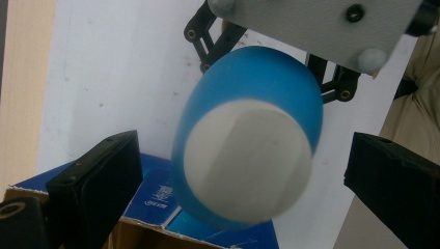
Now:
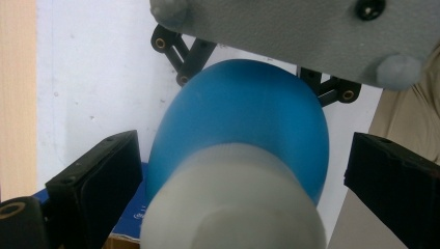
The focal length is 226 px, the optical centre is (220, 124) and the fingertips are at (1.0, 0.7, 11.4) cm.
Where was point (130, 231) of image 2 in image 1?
[141, 216]
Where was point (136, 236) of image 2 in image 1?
[147, 221]
